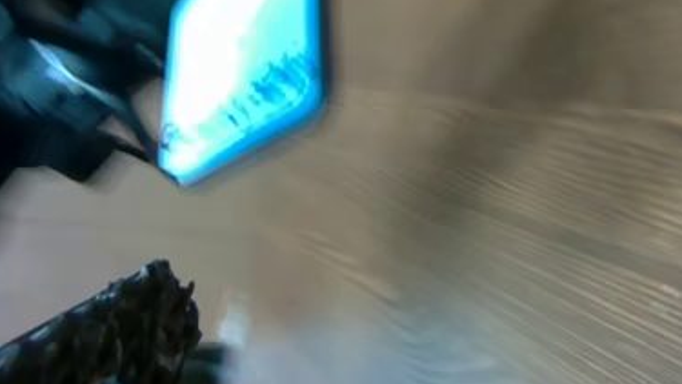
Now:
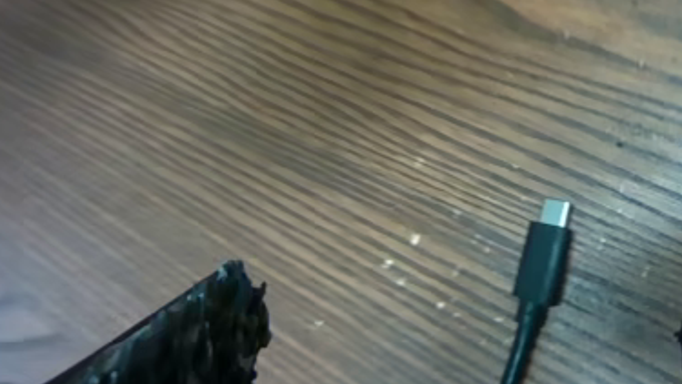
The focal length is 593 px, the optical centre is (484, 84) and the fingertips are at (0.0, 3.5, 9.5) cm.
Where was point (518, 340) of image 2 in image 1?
out of view
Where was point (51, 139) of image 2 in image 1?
[471, 255]
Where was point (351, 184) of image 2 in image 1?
[625, 260]
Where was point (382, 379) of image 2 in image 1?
[667, 376]
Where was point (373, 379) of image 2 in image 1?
[662, 377]
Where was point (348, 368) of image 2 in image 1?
[649, 372]
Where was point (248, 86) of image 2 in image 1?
[558, 207]
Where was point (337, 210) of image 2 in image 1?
[621, 277]
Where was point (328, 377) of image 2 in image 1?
[640, 378]
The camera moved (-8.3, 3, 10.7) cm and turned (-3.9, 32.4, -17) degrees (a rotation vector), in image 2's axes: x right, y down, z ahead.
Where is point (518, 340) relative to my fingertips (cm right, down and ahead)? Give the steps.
Match in image 1: out of view, so can't triangulate
Depth ~ 15.3 cm
Right of the camera = (x - centre x) * depth / focal length = (518 - 484) * 15.3 / 593 = 0.9 cm
Down from the camera = (y - centre y) * depth / focal length = (340 - 84) * 15.3 / 593 = 6.6 cm
Offset = (right, down, depth) - fingertips = (0.9, 6.6, 15.3) - (0.0, 3.5, 9.5) = (0.9, 3.1, 5.8) cm
If I closed now, would that point be between the fingertips? no
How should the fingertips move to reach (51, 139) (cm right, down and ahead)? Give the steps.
Match in image 1: (471, 255)
Lens distortion: small
With the camera's turn undone = (471, 255) rotated by (3.9, -32.4, 17) degrees = (39, 174)
Disparity in y = 174 - 139 = 35 px
Pixels from centre = 174 - 84 = 90 px
Depth = (focal length * move down - pixels from centre * move ahead) / disparity = (593 * 3 - 90 * 10.7) / 35 = (1779 - 963) / 35 = 816 / 35 = 23.3 cm
Right of the camera ~ -17.2 cm
Down from the camera ~ 2.2 cm
Offset = (right, down, depth) - fingertips = (-17.2, 2.2, 23.3) - (0.0, 3.5, 9.5) = (-17.2, -1.3, 13.8) cm
If I closed now, would that point be between the fingertips? no
